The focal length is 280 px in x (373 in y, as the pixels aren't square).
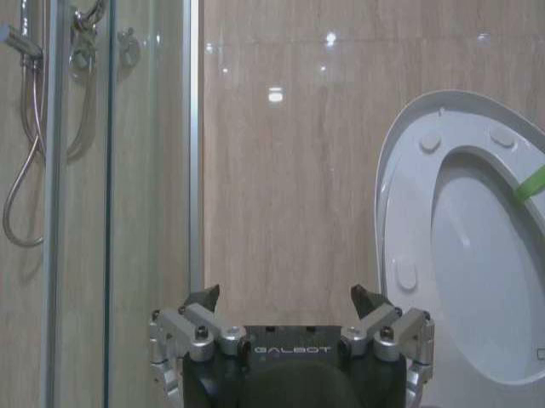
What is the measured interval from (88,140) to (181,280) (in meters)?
0.388

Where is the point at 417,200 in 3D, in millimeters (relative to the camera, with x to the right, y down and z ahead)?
(258, -7, 494)

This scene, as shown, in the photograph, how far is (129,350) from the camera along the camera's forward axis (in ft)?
1.543

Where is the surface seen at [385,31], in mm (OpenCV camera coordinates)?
(338, -393, 833)

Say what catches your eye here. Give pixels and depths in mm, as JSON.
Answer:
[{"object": "toilet lid", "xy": [400, 212], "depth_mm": 488}]

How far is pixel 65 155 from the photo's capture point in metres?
0.369

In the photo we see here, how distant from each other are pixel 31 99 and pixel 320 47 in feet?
2.733

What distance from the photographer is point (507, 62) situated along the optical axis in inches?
31.66

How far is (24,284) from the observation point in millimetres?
761

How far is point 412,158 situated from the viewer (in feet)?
1.729

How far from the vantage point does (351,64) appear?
82.9 cm

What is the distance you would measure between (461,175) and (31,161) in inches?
42.34

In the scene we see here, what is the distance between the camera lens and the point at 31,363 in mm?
742

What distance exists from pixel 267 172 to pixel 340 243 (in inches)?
10.15

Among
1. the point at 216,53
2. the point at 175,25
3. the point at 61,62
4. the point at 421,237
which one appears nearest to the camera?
the point at 61,62

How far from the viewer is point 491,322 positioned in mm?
473

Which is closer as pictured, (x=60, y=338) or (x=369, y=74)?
(x=60, y=338)

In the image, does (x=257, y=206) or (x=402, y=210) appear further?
(x=257, y=206)
